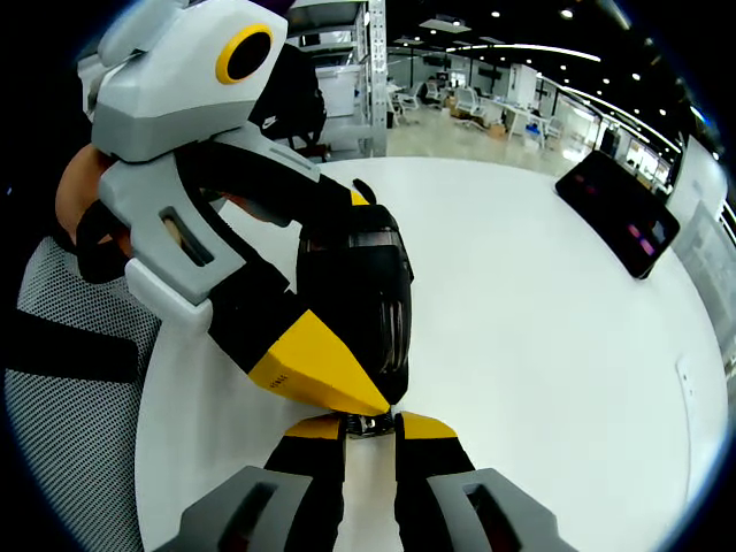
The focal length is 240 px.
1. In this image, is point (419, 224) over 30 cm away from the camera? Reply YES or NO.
NO
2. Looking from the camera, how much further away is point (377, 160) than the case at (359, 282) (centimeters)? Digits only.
28.5
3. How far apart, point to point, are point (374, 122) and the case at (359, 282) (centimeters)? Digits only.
91.2
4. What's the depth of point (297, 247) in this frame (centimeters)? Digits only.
23.3
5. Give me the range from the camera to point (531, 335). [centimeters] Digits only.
15.7
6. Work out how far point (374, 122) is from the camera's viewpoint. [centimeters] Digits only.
74.4
